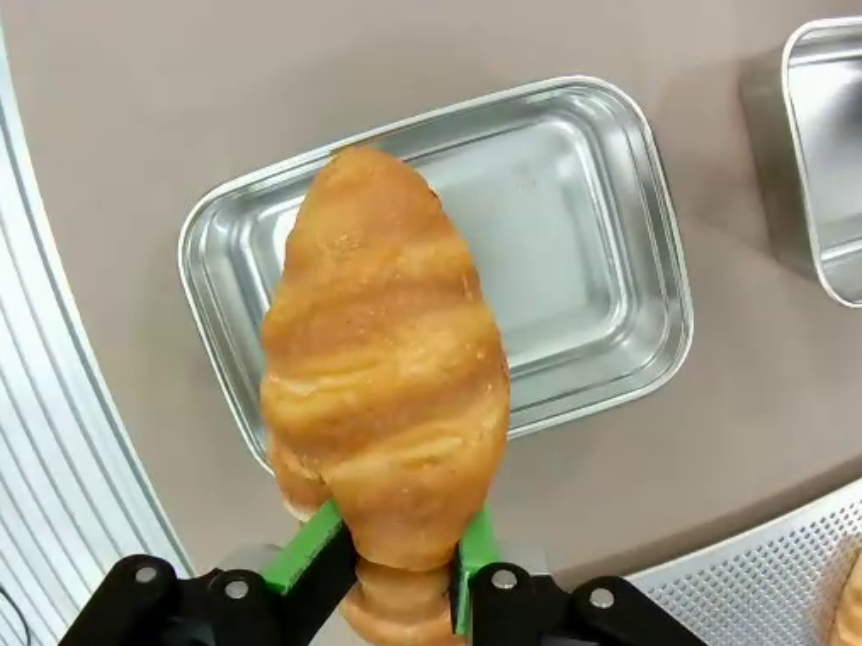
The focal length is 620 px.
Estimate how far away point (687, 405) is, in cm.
29.3
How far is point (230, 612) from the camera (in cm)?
9.3
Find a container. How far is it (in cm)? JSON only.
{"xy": [543, 169], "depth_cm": 26.1}
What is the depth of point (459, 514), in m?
0.118
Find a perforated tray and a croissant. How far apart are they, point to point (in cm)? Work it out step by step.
Perforated tray: at (759, 594), depth ≈ 32.4 cm
Croissant: at (385, 385), depth ≈ 11.3 cm
Difference in the image plane ≈ 27.9 cm
Depth difference = 32.4 - 11.3 = 21.1 cm
Total distance = √(difference in the image plane² + depth difference²) = √(27.9² + 21.1²) = 35.0 cm
